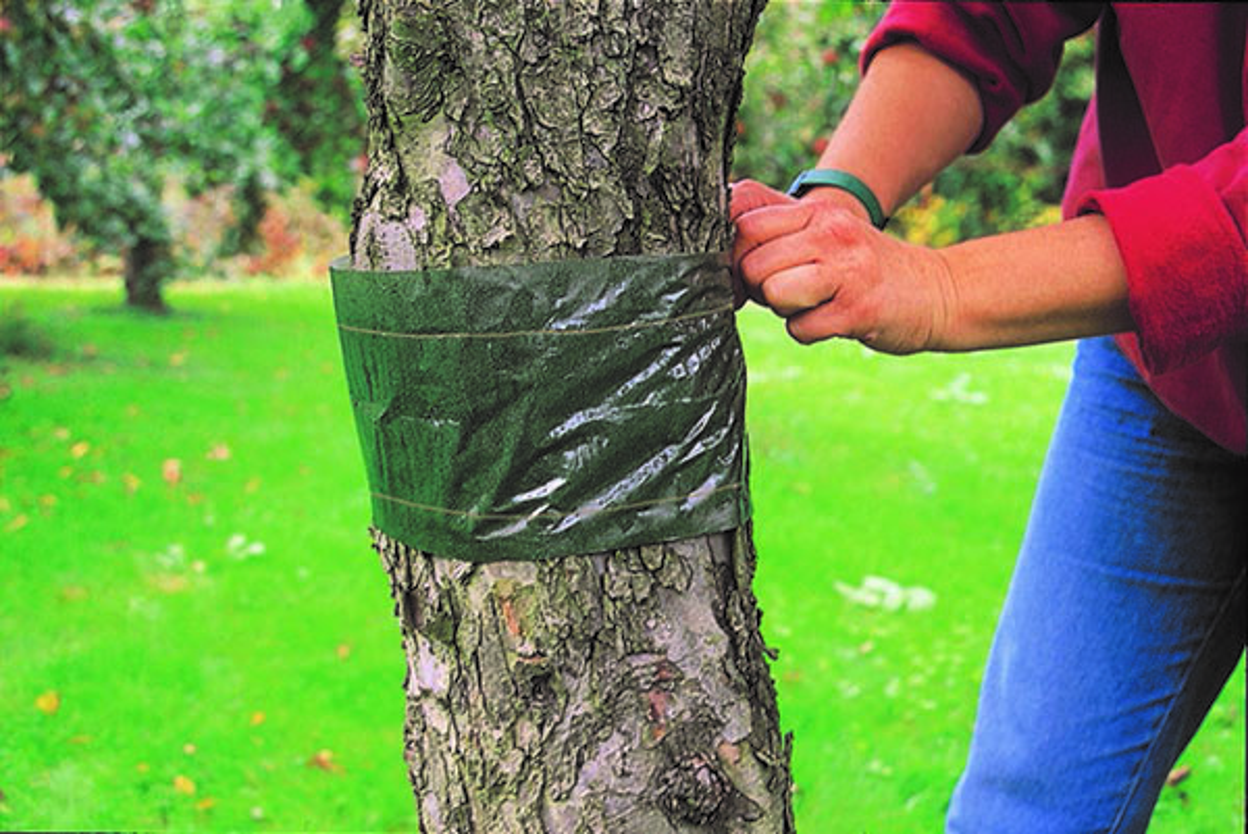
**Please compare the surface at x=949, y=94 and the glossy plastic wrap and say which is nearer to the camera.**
the glossy plastic wrap

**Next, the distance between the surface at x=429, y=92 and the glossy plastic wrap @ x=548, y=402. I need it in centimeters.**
roughly 15.7 centimeters

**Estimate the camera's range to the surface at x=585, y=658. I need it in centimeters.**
roughly 87.8 centimeters

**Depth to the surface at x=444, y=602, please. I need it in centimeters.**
roughly 89.5 centimeters

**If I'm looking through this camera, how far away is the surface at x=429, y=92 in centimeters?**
roughly 85.8 centimeters

